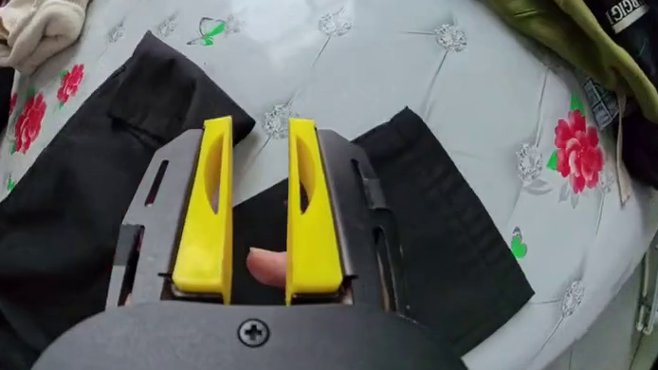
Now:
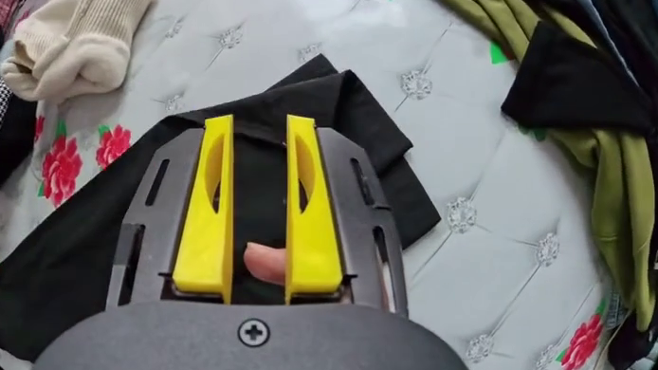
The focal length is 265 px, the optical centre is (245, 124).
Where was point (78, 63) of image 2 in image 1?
[43, 21]
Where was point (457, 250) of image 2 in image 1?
[341, 49]
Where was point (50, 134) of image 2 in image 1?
[22, 100]
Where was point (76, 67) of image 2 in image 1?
[41, 25]
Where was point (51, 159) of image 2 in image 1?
[22, 118]
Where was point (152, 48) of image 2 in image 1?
[101, 7]
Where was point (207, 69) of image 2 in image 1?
[138, 3]
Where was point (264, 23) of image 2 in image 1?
out of view
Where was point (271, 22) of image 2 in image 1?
out of view
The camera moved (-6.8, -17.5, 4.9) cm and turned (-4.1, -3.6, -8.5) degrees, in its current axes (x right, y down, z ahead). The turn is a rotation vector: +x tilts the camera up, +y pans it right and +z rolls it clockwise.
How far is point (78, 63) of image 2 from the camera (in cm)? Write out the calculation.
Match in image 1: (43, 21)
Lens distortion: too large to triangulate
Estimated depth ≈ 33.0 cm
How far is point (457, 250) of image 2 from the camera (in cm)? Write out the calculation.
Match in image 1: (341, 49)
Lens distortion: too large to triangulate
Estimated depth ≈ 16.6 cm
